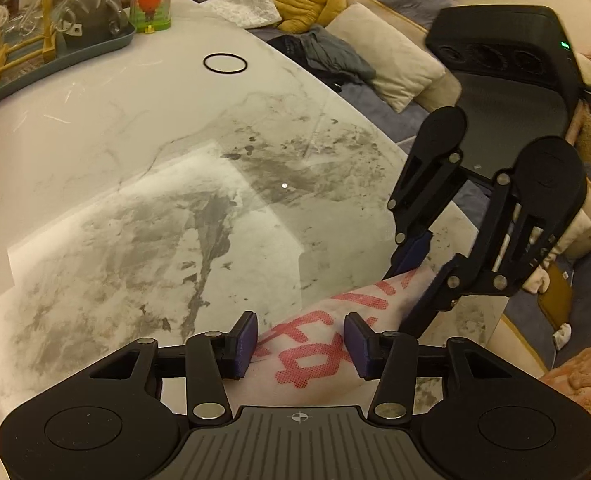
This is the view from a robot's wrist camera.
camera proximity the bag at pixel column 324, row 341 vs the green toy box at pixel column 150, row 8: The bag.
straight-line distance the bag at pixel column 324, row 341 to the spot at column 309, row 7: 150 centimeters.
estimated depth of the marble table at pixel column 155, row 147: 23 centimeters.
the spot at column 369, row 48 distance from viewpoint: 102 centimeters.
